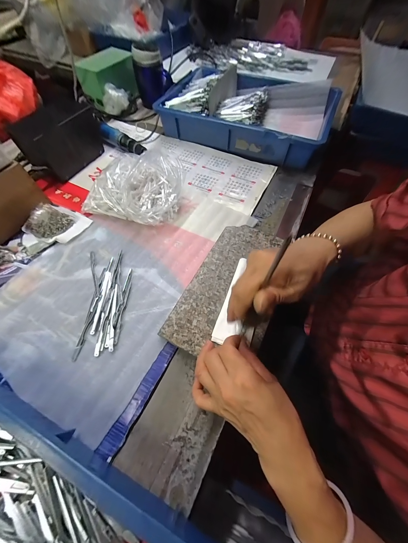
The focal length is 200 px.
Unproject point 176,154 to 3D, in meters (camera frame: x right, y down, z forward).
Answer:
(-0.075, -0.317, 0.546)

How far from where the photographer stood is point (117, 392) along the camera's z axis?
0.28m

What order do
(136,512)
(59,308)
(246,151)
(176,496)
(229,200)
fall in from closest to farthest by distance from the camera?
(136,512)
(176,496)
(59,308)
(229,200)
(246,151)

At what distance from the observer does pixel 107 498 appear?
0.569ft

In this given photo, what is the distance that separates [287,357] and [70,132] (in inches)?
27.89

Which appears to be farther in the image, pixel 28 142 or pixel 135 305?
pixel 28 142

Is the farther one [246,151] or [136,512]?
[246,151]

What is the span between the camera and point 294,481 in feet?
0.60

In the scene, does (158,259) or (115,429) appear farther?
(158,259)

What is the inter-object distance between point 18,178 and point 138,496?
1.737ft

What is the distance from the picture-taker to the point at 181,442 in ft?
0.82

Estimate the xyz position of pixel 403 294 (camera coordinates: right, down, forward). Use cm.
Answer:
(23.2, 2.7, 23.4)

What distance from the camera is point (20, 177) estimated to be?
38.9 centimetres

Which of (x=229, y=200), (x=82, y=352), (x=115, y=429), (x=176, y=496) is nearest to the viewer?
(x=176, y=496)

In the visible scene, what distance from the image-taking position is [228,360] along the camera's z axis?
0.726 ft

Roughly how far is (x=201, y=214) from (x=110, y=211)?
19.0 cm

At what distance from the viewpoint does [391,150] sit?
71.7 cm

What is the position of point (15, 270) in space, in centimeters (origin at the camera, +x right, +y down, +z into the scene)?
(-35.2, -0.2, 37.7)

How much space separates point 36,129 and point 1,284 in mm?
330

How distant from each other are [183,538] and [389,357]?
266 mm

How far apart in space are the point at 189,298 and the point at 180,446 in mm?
185

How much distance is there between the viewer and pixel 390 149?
2.340 ft

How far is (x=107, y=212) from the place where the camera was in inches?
16.60
